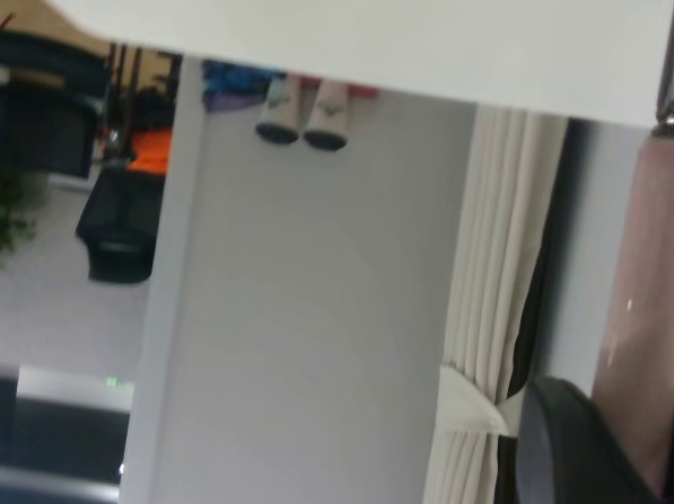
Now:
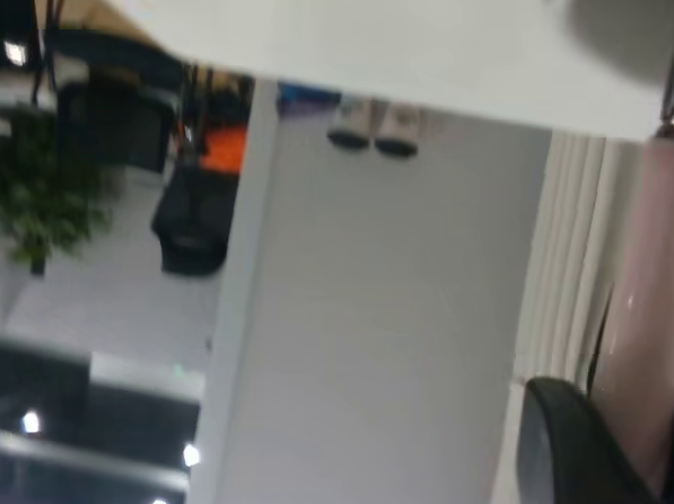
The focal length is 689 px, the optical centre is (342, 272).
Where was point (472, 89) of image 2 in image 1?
[388, 61]
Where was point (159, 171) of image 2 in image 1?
[84, 177]
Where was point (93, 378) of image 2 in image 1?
[19, 392]
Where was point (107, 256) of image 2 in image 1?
[31, 266]
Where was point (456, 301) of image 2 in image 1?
[388, 291]
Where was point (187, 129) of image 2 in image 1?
[114, 133]
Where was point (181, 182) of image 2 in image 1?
[107, 186]
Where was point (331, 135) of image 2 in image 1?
[259, 129]
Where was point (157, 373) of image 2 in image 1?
[88, 385]
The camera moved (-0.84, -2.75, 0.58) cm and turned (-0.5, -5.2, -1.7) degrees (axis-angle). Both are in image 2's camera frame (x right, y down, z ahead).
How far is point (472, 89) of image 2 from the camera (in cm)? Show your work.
In image 1: (388, 61)
Lens distortion: small
Corrected for the turn = (388, 61) rotated by (0.5, 5.2, 1.7) degrees = (458, 55)
Parallax in y = 55 - 89 = -34 px
Pixels from centre = 55 - 272 = -217 px
Depth = (focal length * move down - pixels from centre * move ahead) / parallax = (689 * (-2.75) - (-217) * 0.58) / (-34) = (-1894.75 - (-125.86)) / (-34) = -1768.89 / (-34) = 52.0 cm
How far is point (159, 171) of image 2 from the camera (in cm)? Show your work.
In image 1: (84, 177)
Lens distortion: small
Corrected for the turn = (84, 177) rotated by (0.5, 5.2, 1.7) degrees = (156, 167)
Parallax in y = 167 - 171 = -4 px, too small to triangulate
Estimated depth: about 322.4 cm
